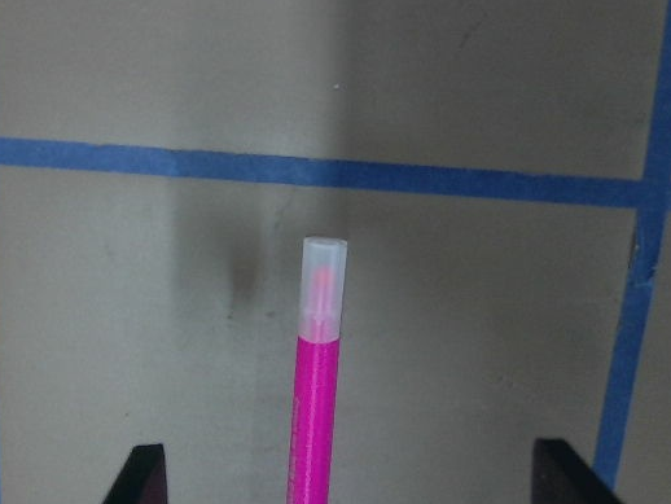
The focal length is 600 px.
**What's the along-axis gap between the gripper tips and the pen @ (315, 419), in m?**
0.057 metres

